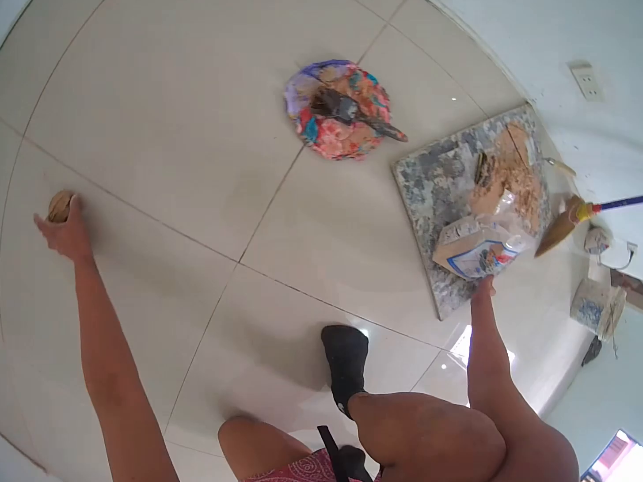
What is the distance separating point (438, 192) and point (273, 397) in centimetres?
61.3

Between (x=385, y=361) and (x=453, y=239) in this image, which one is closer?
(x=453, y=239)

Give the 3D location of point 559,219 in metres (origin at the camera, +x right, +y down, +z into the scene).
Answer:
(0.873, -0.082, 0.714)

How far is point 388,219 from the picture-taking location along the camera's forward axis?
537 mm

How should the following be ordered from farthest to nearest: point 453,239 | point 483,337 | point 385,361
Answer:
point 385,361 > point 453,239 > point 483,337

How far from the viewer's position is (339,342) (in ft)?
1.860

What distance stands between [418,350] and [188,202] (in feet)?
2.081

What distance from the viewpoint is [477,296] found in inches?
21.46

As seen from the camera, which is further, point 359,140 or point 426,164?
point 426,164

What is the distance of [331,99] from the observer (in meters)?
0.415

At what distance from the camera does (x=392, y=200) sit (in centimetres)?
52.9

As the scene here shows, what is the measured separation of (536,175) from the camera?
25.28 inches

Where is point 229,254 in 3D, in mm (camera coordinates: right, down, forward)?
(-165, 24, 468)

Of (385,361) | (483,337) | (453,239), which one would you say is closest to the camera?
(483,337)

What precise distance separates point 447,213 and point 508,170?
0.239 metres

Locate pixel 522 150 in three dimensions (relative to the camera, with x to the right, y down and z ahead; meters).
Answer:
(0.576, -0.259, 0.591)

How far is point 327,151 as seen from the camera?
1.528 ft

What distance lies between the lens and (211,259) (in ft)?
1.519

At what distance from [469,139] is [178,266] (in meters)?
0.675

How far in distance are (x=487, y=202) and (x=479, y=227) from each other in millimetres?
185

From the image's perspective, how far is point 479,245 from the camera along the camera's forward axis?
0.487 meters

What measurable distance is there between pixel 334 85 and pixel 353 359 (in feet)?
1.876
